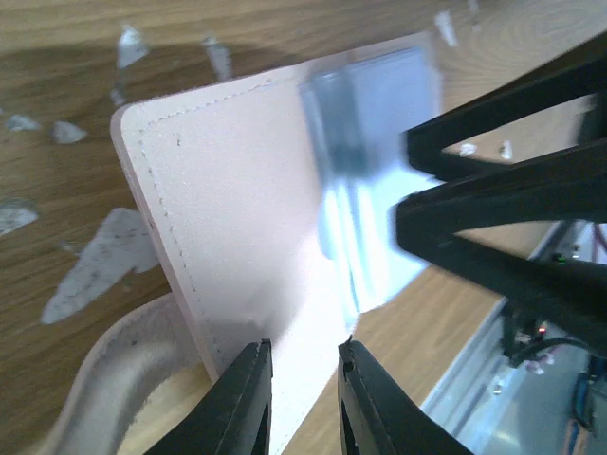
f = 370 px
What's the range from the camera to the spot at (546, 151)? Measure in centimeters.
Its depth is about 33.8cm.

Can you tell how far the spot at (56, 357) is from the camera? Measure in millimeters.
Close to 87mm.

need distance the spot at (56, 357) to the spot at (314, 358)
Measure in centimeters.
They're about 8.3cm apart.

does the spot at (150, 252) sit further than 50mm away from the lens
Yep.

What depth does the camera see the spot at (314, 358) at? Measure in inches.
Estimated at 5.4in.

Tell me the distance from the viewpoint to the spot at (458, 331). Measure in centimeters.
Its depth is about 25.4cm.

